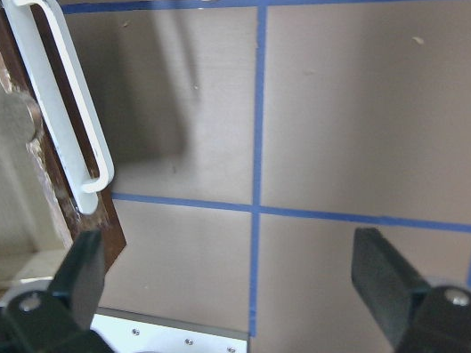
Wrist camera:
Query: Horizontal alignment with the handle @ 60,96 requires moving which way, left or right?
Result: left
Query: What's the approach distance from the fingertips to the handle @ 60,96? A rough figure will do.
Result: 17 cm
Query: Vertically, in the gripper's view, how far is the handle @ 60,96 from the jaws' center line? A rough figure will do.
Result: 4 cm up
